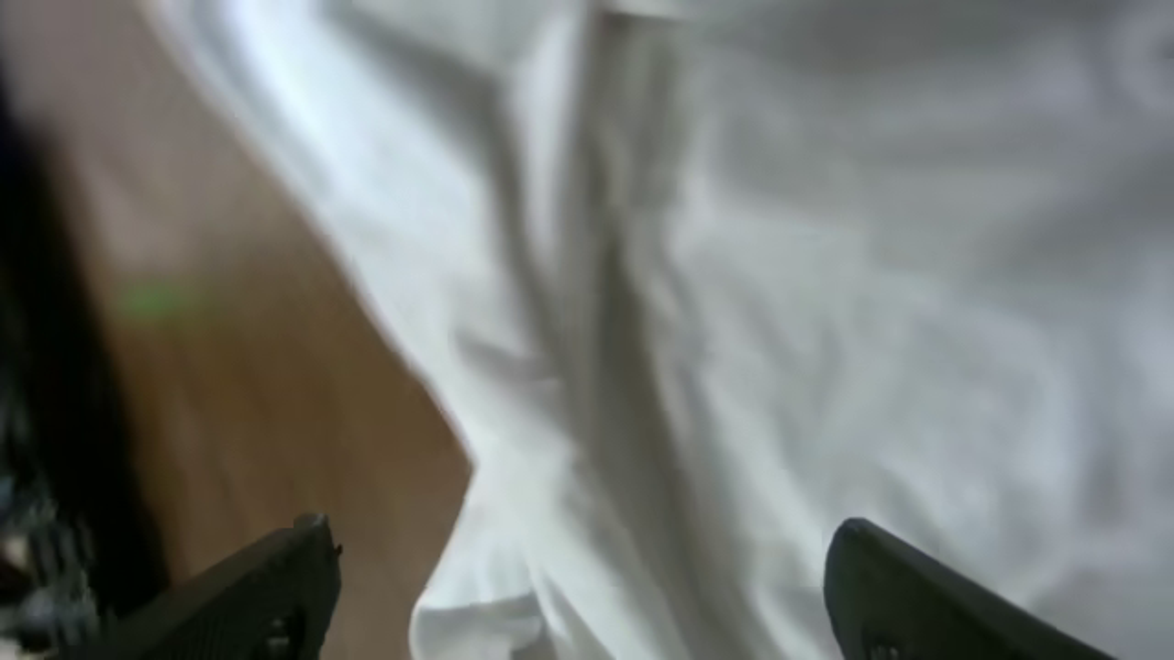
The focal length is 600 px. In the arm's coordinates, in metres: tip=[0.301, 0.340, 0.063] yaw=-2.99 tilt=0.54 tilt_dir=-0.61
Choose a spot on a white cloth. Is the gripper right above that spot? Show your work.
White cloth: pixel (753, 239)
Going straight down, the gripper lands at: (688, 441)
Offset right in the picture ≈ 0.015 m
Offset up in the picture ≈ 0.054 m
Picture right, in the arm's axes = (cos(yaw), sin(yaw)) = (cos(-2.99), sin(-2.99)) = (-0.989, -0.151)
Picture up, in the arm's axes = (-sin(yaw), cos(yaw)) = (0.151, -0.989)
Move = offset right × picture right + offset up × picture up = 0.015 × (-0.989, -0.151) + 0.054 × (0.151, -0.989) = (-0.007, -0.056) m
Goal = tip + move = (0.301, 0.340) + (-0.007, -0.056) = (0.294, 0.284) m
Length of the move = √((-0.007)² + (-0.056)²) = 0.056 m
Lined up (within 0.02 m)? 0.056 ≥ 0.02, so no
